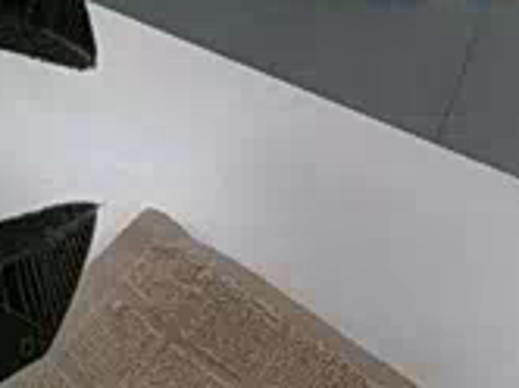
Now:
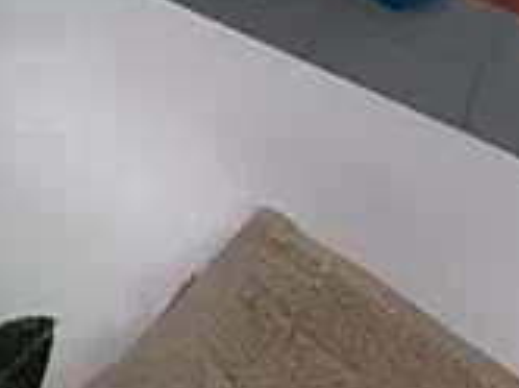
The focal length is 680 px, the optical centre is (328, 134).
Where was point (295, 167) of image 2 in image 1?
[220, 180]
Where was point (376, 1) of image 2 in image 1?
out of view
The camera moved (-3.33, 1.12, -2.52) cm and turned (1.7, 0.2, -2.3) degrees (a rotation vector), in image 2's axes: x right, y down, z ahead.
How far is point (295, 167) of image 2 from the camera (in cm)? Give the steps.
In image 1: (220, 180)
Lens distortion: small
With the camera's turn undone = (220, 180) rotated by (-1.7, -0.2, 2.3) degrees = (215, 196)
Shift in x = 215 − 295 = -80 px
Pixels from centre = 215 − 328 = -113 px
Depth = (focal length × move right − pixels from centre × move ahead) ÷ shift = (680 × (-3.33) − (-113) × (-2.52)) ÷ (-80) = (-2264.4 − 284.76) ÷ (-80) = -2549.16 ÷ (-80) = 31.9 cm
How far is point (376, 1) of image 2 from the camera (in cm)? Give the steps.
In image 1: out of view, so can't triangulate
Depth ≈ 190.4 cm
